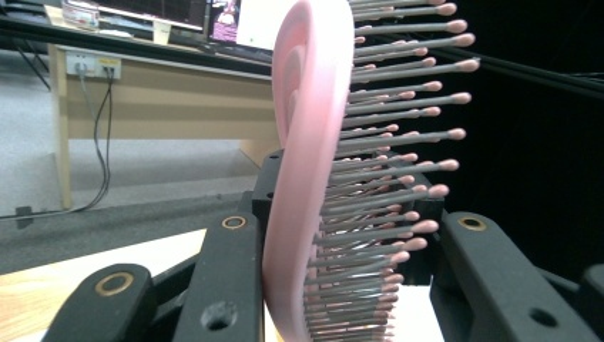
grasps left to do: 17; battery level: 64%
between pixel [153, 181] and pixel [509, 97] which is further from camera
Pixel [153, 181]

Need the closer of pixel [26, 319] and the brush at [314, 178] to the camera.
The brush at [314, 178]

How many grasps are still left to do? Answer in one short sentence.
There are 17 grasps left to do.

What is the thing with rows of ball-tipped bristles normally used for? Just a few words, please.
Brushing or detangling hair

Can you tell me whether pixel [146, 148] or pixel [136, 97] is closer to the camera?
Pixel [136, 97]

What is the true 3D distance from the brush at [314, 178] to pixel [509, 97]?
~119.8 cm

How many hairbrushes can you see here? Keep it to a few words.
Just one hairbrush

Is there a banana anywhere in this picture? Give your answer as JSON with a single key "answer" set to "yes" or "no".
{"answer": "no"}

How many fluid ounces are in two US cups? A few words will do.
16 US fluid ounces

